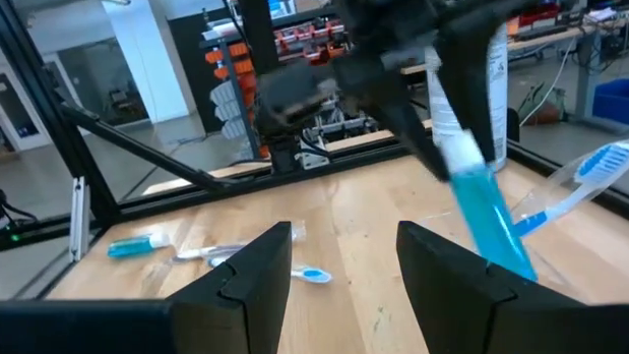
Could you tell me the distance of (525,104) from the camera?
2808 mm

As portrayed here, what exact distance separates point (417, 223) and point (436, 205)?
0.154ft

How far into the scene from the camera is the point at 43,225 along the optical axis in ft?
2.113

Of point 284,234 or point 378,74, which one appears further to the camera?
point 378,74

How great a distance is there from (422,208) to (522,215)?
21.5cm

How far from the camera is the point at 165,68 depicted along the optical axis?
4.422 m

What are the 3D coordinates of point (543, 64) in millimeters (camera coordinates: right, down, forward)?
(2399, -1178, 3419)

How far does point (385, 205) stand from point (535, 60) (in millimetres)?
4121

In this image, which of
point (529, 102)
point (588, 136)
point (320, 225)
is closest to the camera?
point (320, 225)

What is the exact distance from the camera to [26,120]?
428.8cm

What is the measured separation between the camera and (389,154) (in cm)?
62.4

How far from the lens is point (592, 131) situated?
2381 mm

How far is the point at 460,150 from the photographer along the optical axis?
0.614 feet

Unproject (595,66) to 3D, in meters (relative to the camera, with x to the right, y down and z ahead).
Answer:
(2.057, -0.805, 2.384)

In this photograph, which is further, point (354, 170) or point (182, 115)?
point (182, 115)

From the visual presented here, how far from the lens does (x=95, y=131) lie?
0.559 meters

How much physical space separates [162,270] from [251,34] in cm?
36.1
